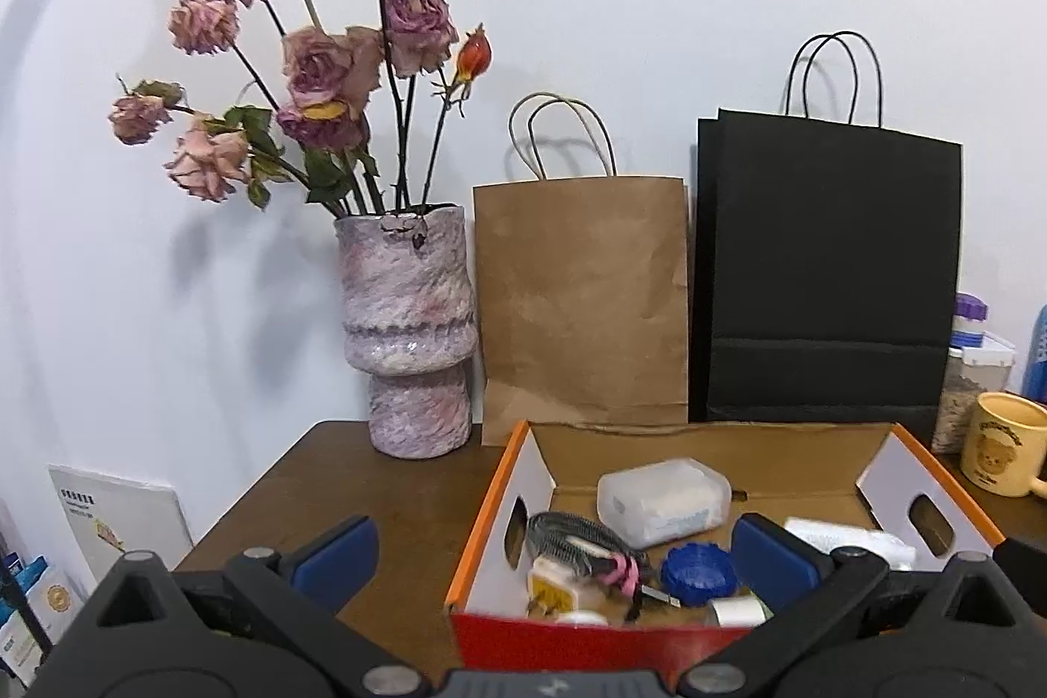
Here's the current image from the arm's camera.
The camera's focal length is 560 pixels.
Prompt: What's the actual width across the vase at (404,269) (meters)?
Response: ~0.130 m

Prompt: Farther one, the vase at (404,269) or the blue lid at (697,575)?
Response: the vase

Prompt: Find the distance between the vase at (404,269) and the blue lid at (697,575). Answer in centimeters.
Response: ~34.7 cm

